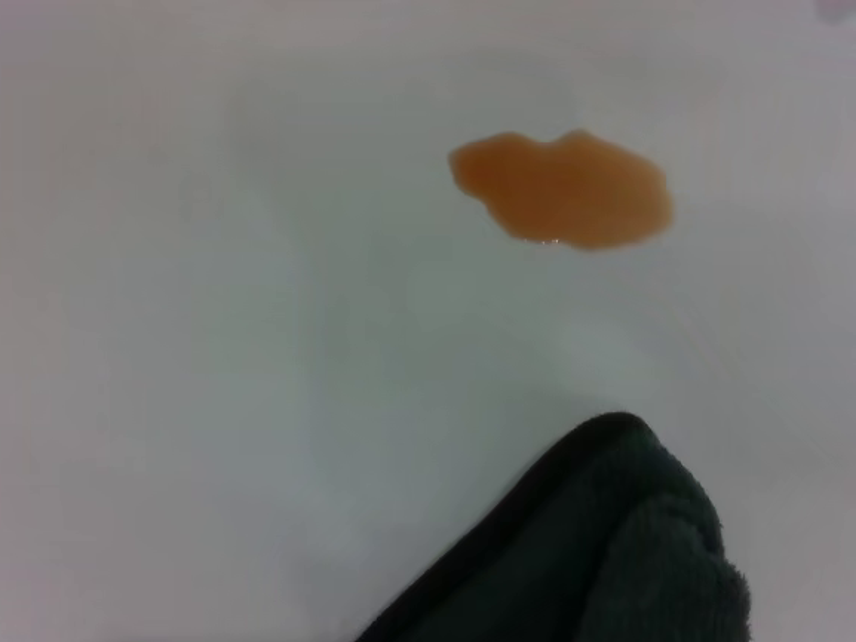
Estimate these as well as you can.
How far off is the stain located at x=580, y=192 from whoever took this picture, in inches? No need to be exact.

10

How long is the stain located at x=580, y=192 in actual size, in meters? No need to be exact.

0.06

